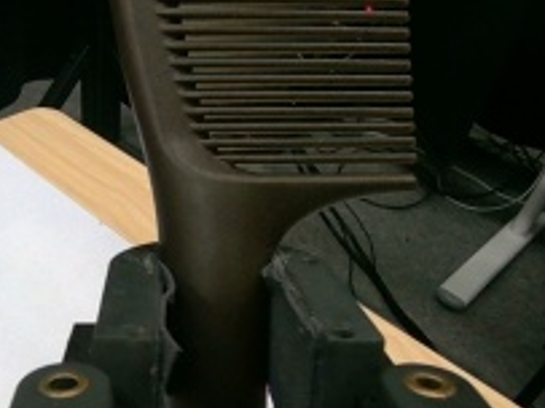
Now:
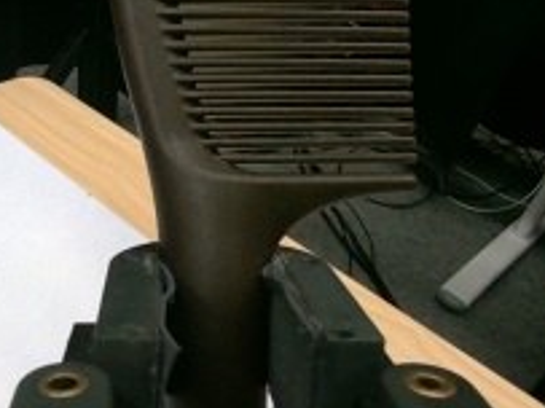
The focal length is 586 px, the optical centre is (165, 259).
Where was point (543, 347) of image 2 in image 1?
[541, 342]
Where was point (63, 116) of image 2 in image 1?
[74, 146]
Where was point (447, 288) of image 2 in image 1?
[445, 287]
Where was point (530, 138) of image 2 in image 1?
[525, 136]
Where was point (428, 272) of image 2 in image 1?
[427, 272]
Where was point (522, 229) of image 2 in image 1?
[519, 226]
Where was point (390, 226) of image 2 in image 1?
[390, 228]
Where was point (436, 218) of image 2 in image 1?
[434, 218]
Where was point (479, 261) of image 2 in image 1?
[477, 260]
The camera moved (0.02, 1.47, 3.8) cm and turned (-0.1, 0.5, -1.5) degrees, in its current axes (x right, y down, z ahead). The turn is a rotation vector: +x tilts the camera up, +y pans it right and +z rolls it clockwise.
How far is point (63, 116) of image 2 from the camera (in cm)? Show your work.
Match in image 1: (74, 146)
Lens distortion: small
With the camera's turn undone = (74, 146) rotated by (0.1, -0.5, 1.5) degrees = (72, 142)
Disparity in y = 142 - 116 = 26 px
Pixels from centre = 142 - 259 = -117 px
Depth = (focal length * move down - pixels from centre * move ahead) / disparity = (586 * 1.47 - (-117) * 3.8) / 26 = (861.42 - (-444.6)) / 26 = 1306.02 / 26 = 50.2 cm
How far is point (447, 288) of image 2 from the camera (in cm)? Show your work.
Match in image 1: (445, 287)
Lens distortion: small
With the camera's turn undone = (445, 287) rotated by (0.1, -0.5, 1.5) degrees = (438, 293)
Disparity in x = 438 - 447 = -9 px, too small to triangulate
Depth by eye: about 125.4 cm
